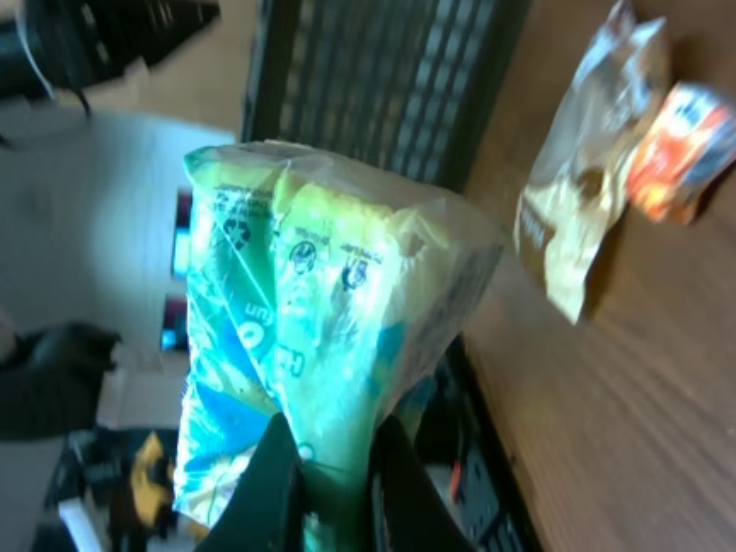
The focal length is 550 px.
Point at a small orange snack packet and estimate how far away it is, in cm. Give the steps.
Pixel: (706, 132)
Endpoints: (649, 216), (723, 100)
Size in the image = √((723 − 649)² + (216 − 100)²) = 138 px
True size ≈ 7.7 cm
Depth = focal length × true size / size in the image = 550 × 7.7 / 138 = 30.7 cm
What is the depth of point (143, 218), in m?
3.531
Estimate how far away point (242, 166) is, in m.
0.104
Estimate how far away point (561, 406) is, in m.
0.448
